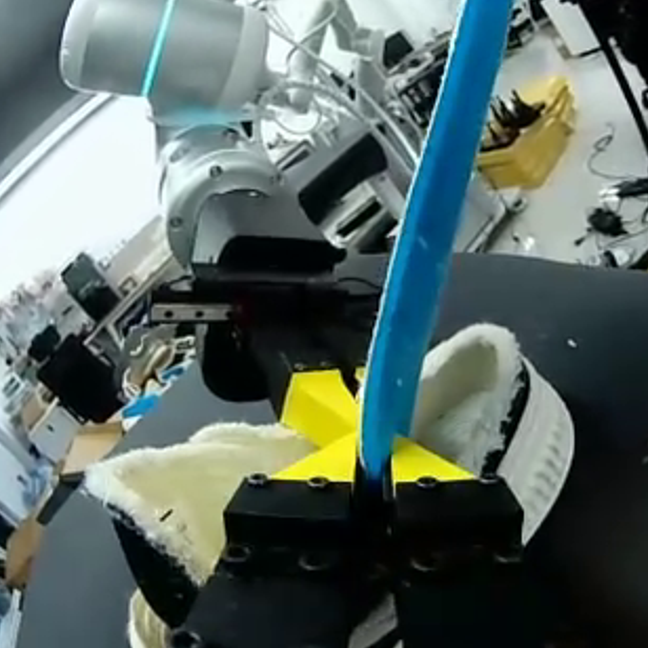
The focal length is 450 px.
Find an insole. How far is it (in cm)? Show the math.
Position in the image: (440, 181)
Edges: (407, 198), (462, 212)
Apparent size = √((462 − 407)² + (212 − 198)²) = 57 px
True size ≈ 1.1 cm
Distance from the camera = focal length × true size / apparent size = 450 × 1.1 / 57 = 8.7 cm
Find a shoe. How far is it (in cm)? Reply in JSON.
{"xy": [510, 413], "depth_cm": 14.8}
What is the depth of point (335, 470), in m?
0.094
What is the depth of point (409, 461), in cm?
9.5
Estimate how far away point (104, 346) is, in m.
3.670
